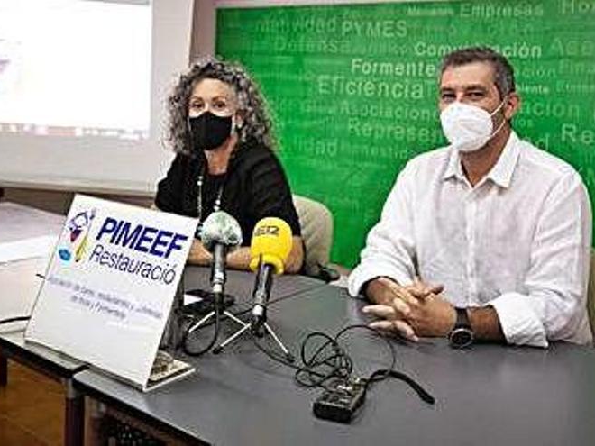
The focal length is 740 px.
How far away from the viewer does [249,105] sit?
2.43 meters

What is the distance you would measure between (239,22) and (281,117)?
0.53m

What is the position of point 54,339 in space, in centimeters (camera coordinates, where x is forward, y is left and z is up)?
(137, 45, -22)

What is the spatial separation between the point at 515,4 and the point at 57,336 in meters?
1.90

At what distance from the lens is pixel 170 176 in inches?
98.9

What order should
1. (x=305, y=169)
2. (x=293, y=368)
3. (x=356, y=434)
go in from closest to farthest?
(x=356, y=434) → (x=293, y=368) → (x=305, y=169)

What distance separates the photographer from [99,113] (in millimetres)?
3414

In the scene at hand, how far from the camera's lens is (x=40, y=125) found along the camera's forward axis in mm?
3445

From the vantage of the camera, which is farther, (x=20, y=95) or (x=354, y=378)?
(x=20, y=95)

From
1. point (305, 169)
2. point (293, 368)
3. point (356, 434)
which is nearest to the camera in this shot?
point (356, 434)

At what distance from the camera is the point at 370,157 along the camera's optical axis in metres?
2.96

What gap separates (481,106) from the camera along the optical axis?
6.23 ft

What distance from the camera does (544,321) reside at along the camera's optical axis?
1527 mm

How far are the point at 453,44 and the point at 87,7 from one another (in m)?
1.68

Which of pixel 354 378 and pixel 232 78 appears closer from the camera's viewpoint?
pixel 354 378

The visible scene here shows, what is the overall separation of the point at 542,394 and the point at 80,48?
2.76 metres

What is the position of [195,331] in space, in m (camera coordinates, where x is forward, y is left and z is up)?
(1.48, 0.20, -0.22)

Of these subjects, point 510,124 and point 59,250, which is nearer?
point 59,250

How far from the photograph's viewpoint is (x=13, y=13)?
3338 millimetres

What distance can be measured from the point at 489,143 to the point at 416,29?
1011 mm

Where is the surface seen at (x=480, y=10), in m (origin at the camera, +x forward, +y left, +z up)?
(2.59, -0.64, 0.75)

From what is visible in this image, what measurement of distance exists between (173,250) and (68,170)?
7.94 ft

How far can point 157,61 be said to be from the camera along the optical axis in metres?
3.38
